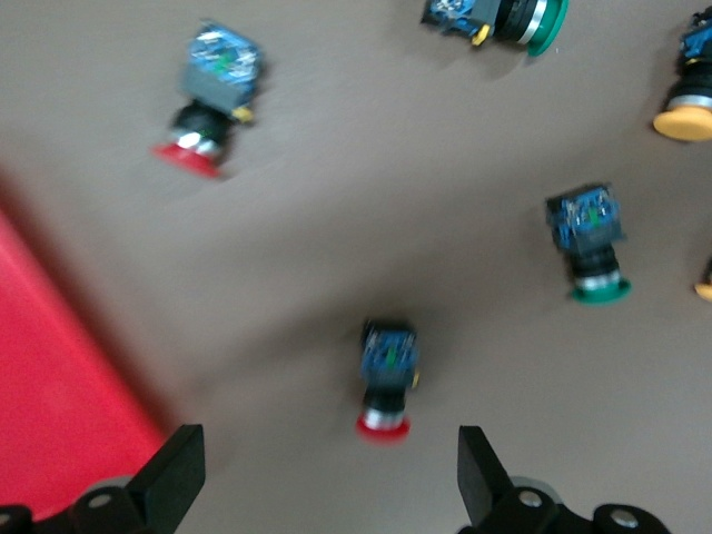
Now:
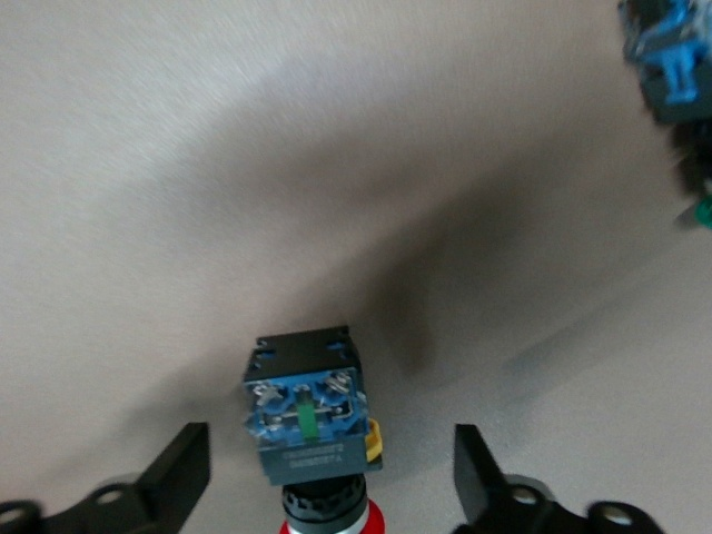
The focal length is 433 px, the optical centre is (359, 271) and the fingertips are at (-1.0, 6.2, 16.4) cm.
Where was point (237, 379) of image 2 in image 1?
[352, 326]
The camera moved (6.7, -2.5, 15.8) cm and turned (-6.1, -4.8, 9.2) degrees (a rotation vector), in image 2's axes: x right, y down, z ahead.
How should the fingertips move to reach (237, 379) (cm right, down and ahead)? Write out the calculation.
Same point in image 1: (352, 326)
Lens distortion: small
Without the rotation = (352, 326) rotated by (6.1, 4.8, -9.2) degrees = (393, 277)
Shift in x = 393 − 237 = 156 px
Pixels from centre = 393 − 359 = 34 px
Depth = (focal length × move right − pixels from centre × move ahead) ÷ shift = (433 × 6.7 − 34 × 15.8) ÷ 156 = (2901.1 − 537.2) ÷ 156 = 2363.9 ÷ 156 = 15.2 cm
Right of the camera = (x − centre x) × depth ÷ focal length = (237 − 359) × 15.2 ÷ 433 = -4.3 cm
Down from the camera = (y − centre y) × depth ÷ focal length = (379 − 271) × 15.2 ÷ 433 = 3.8 cm
From the fingertips = (right, down, depth) − fingertips = (-4.3, 3.8, 15.2) − (-1.0, 6.2, 16.4) = (-3.3, -2.4, -1.2) cm
Between the fingers? no
